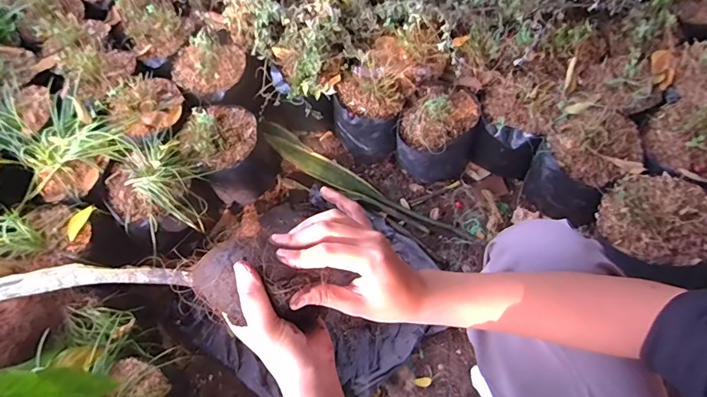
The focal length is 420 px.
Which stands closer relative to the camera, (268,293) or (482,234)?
(268,293)

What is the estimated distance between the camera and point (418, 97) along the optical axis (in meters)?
0.81

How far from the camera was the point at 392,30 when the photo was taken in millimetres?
802

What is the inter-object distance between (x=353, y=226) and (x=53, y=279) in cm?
30.8

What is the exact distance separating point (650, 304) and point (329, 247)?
0.25m

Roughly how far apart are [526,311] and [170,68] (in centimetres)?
79.4

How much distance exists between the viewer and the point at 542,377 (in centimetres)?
40.4

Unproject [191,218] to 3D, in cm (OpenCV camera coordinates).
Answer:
(-27.8, 3.5, 71.5)

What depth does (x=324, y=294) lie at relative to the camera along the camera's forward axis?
0.33 m

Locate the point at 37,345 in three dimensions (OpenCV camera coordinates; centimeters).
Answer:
(-43.2, 20.1, 57.1)

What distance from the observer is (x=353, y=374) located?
73.0 centimetres

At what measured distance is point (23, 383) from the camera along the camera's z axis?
477 mm

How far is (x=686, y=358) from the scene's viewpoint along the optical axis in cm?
29.6

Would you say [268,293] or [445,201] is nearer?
[268,293]

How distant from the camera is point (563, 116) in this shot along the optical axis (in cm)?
70.7

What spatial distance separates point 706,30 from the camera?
748 millimetres

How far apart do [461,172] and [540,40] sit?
11.25 inches

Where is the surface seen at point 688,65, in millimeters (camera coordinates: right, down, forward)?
(569, -225, 707)

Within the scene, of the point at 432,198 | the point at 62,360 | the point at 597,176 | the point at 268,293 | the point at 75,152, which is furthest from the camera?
the point at 432,198

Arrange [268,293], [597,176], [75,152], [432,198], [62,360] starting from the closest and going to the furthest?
[268,293] → [62,360] → [597,176] → [75,152] → [432,198]

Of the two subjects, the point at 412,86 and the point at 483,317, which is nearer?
the point at 483,317

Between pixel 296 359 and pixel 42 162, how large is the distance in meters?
0.69

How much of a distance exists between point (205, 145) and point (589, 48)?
73.5 centimetres
